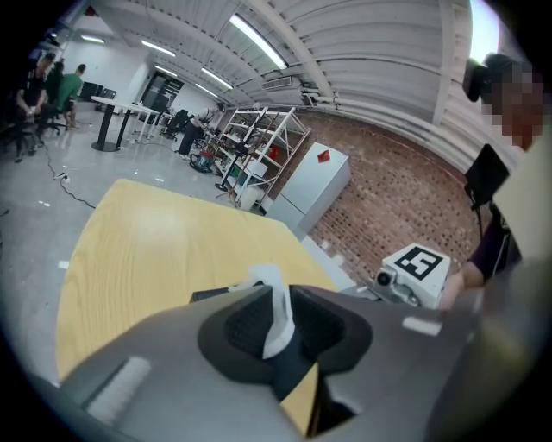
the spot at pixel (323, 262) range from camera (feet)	6.2
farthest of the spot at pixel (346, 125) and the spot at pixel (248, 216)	spot at pixel (346, 125)
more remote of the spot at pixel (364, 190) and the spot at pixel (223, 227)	spot at pixel (364, 190)
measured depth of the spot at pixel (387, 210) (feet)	4.7
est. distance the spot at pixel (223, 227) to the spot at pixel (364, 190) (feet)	6.5
